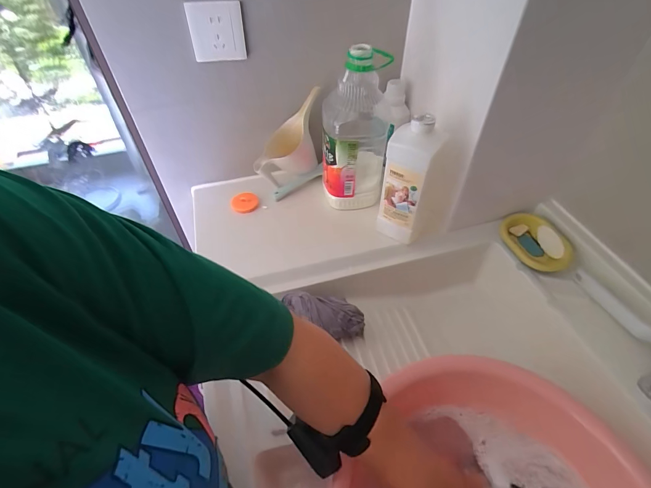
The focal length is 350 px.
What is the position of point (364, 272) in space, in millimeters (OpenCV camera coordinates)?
(73, 52, 649)

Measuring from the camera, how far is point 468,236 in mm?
688

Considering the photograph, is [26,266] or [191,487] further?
[191,487]

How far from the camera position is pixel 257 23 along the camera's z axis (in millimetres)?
642

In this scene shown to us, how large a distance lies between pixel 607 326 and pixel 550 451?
21.9cm

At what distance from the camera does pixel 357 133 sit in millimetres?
604

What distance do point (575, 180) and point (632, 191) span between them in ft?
0.276

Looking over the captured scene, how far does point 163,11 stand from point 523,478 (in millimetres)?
869

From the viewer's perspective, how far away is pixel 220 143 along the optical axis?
73.7 cm

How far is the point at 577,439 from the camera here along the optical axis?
497 millimetres

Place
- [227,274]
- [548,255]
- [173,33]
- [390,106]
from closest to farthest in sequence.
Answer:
[227,274] → [173,33] → [548,255] → [390,106]

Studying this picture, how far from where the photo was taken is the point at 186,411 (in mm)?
256

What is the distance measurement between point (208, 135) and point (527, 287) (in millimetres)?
684

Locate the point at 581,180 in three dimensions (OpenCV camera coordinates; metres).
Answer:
(0.449, -0.112, 0.608)

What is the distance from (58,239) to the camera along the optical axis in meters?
0.199

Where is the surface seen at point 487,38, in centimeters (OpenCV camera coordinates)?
(23.2, -29.4, 49.6)

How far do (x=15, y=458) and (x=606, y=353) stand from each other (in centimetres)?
69.1

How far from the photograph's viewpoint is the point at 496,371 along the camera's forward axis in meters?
0.481

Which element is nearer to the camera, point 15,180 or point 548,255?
point 15,180

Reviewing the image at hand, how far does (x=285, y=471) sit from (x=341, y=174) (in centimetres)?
49.8

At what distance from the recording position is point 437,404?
521 mm

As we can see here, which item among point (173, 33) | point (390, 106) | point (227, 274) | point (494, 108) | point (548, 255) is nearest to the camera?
point (227, 274)
